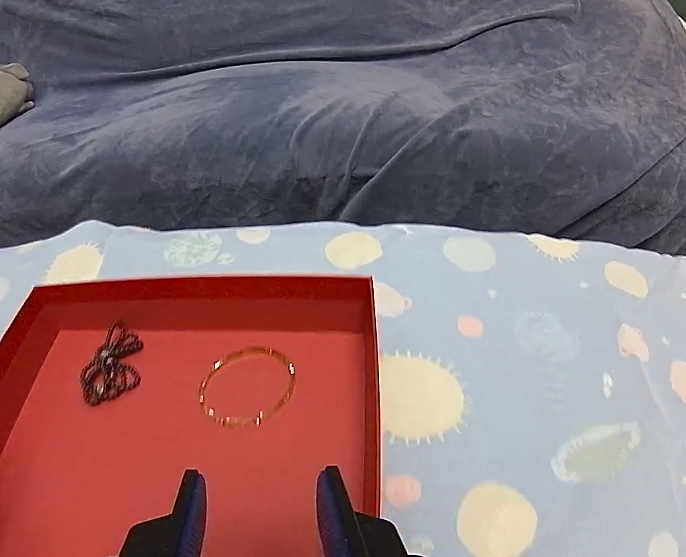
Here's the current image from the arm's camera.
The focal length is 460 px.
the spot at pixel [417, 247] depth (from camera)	391 millimeters
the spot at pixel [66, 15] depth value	1001 millimeters
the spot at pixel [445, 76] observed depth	974 millimeters
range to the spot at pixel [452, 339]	312 millimeters
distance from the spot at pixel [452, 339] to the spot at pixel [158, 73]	1063 millimeters
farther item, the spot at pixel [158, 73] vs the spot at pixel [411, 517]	the spot at pixel [158, 73]
